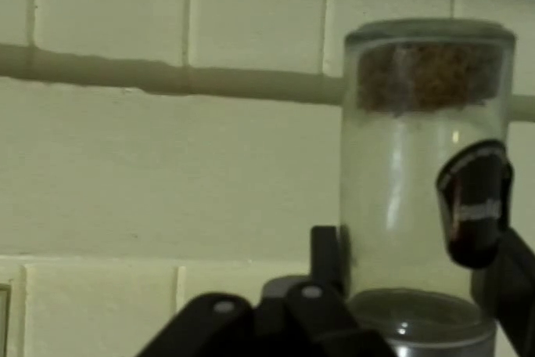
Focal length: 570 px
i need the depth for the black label Depth: 0.145 meters.
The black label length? Around 0.032 meters long.
